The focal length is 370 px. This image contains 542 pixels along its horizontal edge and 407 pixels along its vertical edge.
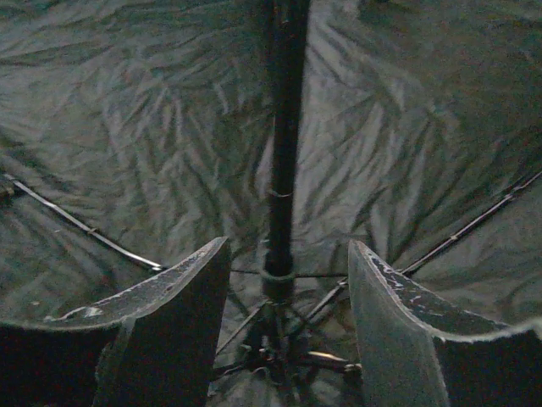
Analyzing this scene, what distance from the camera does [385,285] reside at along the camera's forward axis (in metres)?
0.09

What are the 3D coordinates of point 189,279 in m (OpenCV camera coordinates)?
(-0.022, 0.020, 0.100)

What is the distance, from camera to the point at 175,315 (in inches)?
3.44

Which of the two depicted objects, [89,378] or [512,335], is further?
[89,378]

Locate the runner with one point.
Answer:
(279,284)

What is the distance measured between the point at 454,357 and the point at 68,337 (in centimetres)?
5.1

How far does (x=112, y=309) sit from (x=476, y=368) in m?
0.07

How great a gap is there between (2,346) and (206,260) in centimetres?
7.3

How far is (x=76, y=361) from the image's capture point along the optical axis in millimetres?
53

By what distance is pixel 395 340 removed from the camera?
0.228 feet

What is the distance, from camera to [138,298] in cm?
9.0

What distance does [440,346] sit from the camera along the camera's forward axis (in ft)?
0.15

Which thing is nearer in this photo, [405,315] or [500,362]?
[500,362]

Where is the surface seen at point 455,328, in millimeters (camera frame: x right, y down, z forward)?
(33, 22, 62)

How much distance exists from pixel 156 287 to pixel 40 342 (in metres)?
0.05

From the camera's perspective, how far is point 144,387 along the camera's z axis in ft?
0.24

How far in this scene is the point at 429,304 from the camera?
3.17 inches
